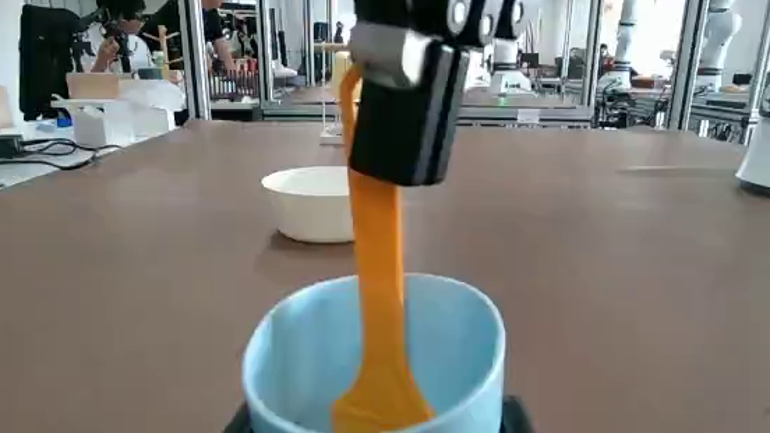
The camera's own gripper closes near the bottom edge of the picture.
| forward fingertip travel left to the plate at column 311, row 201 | 11.5 inches |
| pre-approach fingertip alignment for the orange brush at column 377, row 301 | left: 0.1 inches, then up: 1.4 inches |
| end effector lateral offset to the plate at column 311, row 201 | left: 3.2 inches |
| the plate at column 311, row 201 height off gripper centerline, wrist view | up: 1.8 inches |
